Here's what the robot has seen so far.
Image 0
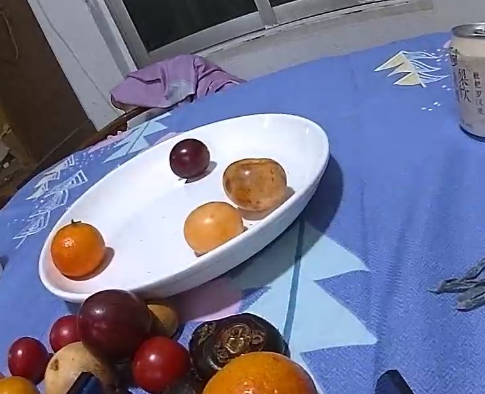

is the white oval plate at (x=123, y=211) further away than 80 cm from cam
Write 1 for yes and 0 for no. 0
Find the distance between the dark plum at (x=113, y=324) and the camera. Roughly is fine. ~18 cm
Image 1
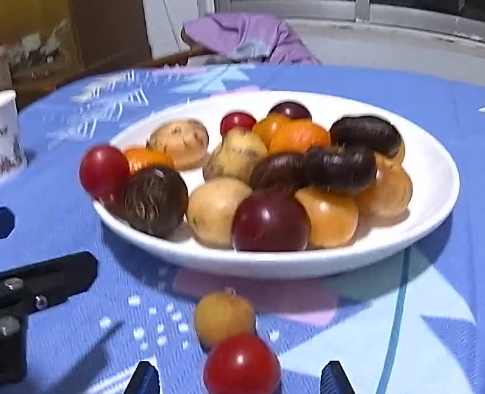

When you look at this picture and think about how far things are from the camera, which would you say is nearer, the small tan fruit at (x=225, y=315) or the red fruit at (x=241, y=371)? the red fruit
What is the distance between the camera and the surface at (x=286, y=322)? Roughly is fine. ~19 cm
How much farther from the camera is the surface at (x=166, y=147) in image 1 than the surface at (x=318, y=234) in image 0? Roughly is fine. 4 cm
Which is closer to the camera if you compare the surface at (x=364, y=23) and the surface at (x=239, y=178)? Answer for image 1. the surface at (x=239, y=178)
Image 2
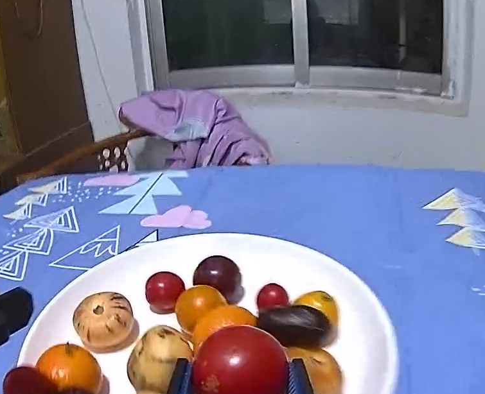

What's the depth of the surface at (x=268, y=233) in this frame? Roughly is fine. ~43 cm
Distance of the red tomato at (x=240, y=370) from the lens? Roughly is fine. ~10 cm
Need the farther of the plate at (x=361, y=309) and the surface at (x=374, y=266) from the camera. the surface at (x=374, y=266)
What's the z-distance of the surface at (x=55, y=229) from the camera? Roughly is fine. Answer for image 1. ~27 cm
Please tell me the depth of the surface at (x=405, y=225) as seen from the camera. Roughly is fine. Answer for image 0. ~23 cm
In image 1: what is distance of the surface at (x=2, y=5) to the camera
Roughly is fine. ~124 cm
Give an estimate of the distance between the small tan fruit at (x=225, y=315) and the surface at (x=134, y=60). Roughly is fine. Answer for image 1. ~145 cm
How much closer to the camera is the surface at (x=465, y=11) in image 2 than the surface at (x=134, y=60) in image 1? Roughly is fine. 32 cm
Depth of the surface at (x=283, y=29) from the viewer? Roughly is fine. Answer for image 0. ~134 cm
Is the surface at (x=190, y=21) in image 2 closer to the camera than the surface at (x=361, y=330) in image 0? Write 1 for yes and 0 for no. 0
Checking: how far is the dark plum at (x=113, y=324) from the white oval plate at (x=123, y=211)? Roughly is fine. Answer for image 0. ~22 cm
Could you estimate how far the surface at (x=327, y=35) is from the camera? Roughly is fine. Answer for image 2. ~133 cm
